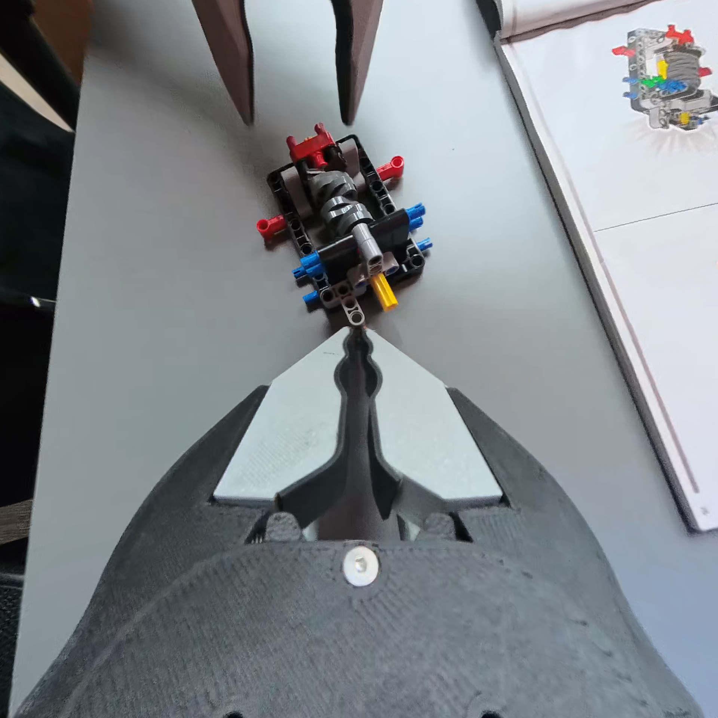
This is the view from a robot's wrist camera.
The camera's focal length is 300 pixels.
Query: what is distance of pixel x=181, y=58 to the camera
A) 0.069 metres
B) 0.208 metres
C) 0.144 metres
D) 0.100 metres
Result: B
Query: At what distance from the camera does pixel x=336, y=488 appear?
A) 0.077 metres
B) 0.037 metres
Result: A
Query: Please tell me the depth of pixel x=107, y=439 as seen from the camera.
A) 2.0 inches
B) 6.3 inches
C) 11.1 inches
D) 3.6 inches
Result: B
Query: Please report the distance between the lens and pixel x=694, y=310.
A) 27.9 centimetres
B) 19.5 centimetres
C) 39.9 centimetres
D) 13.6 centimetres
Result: D
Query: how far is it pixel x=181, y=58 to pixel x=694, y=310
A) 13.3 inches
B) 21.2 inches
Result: A
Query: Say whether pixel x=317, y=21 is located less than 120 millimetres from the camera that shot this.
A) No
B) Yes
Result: A
